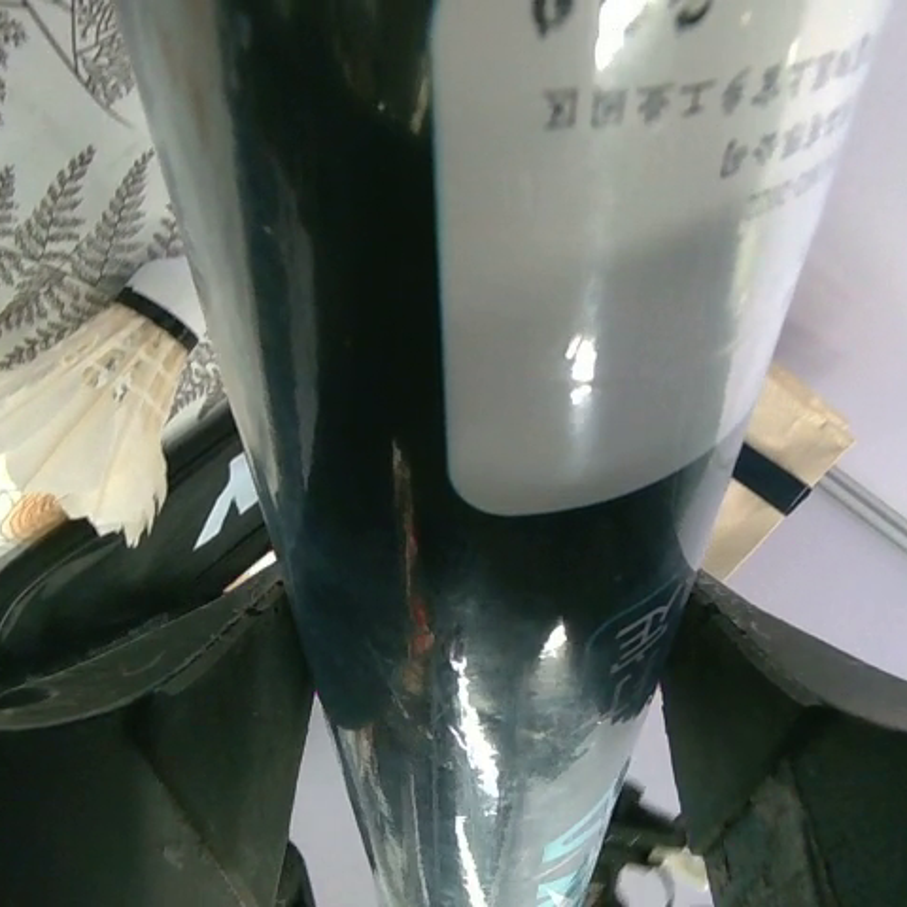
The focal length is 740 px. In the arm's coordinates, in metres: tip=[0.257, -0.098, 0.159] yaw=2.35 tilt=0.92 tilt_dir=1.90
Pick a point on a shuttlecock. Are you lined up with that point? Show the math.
Shuttlecock: at (74, 416)
Going straight down, the gripper lands at: (35, 170)
Offset right in the image: about -0.038 m, after correcting for the viewing angle (in raw pixels, the point is right of the landing spot)
Offset up in the image: about -0.033 m
Image right, in the arm's axes = (cos(yaw), sin(yaw)) = (cos(2.35), sin(2.35)) = (-0.703, 0.711)
Image up, in the arm's axes = (-sin(yaw), cos(yaw)) = (-0.711, -0.703)
Move = offset right * image right + offset up * image up = -0.038 * (-0.703, 0.711) + (-0.033) * (-0.711, -0.703) = (0.050, -0.004) m
Goal = tip + move = (0.257, -0.098) + (0.050, -0.004) = (0.307, -0.102) m
Distance to move = sqrt(0.050^2 + (-0.004)^2) = 0.050 m
Lined up (within 0.02 m)? 0.050 >= 0.02, so no
